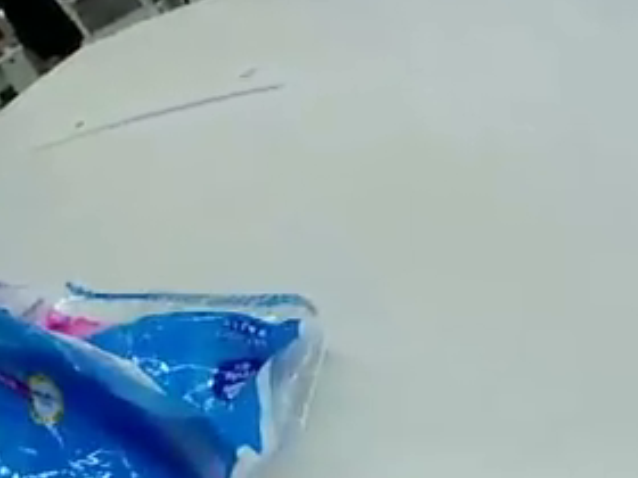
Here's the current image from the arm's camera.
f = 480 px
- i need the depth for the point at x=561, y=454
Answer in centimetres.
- 10.7 centimetres from the camera.
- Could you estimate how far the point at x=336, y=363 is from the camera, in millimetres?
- I'd estimate 148 millimetres.
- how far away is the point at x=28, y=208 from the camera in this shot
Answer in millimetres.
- It's roughly 328 millimetres from the lens.
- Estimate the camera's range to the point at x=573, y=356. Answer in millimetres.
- 127 millimetres or so.
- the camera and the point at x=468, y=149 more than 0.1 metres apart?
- yes
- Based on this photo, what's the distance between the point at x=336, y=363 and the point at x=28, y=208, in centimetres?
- About 30.1 centimetres, straight-line.
